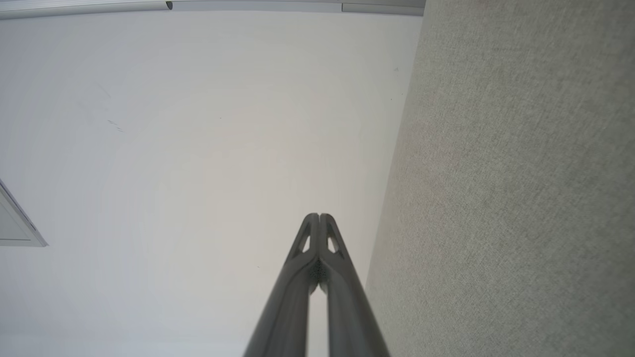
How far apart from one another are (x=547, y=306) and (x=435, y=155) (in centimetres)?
14.8

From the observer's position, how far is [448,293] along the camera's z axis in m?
0.215

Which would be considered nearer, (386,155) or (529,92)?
(529,92)

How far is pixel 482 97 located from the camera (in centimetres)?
18.0

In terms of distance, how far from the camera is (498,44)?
165 millimetres

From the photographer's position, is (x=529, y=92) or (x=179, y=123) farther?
(x=179, y=123)

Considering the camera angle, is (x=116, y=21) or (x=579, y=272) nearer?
(x=579, y=272)

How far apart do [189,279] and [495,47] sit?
851 millimetres

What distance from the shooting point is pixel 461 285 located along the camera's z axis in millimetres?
198

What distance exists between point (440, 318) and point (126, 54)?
71.0cm

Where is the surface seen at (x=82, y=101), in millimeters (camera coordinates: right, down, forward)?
(-528, -175, 533)

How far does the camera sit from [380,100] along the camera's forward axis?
1.857 feet

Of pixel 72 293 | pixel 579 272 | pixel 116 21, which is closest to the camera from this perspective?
pixel 579 272

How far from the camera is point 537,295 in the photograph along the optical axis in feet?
0.438

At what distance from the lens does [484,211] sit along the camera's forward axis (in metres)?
0.174

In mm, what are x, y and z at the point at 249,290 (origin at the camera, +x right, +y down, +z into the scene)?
(-203, 344, 750)

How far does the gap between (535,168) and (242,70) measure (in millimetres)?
542

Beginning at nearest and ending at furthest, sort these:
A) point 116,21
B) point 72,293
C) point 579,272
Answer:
point 579,272
point 116,21
point 72,293

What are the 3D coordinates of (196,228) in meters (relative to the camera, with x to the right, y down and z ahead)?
(-0.325, 0.137, 0.663)

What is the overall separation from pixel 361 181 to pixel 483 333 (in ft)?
1.522

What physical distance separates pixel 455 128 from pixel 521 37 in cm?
7.9

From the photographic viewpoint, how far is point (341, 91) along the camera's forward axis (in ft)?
1.829

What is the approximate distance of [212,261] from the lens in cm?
70.4
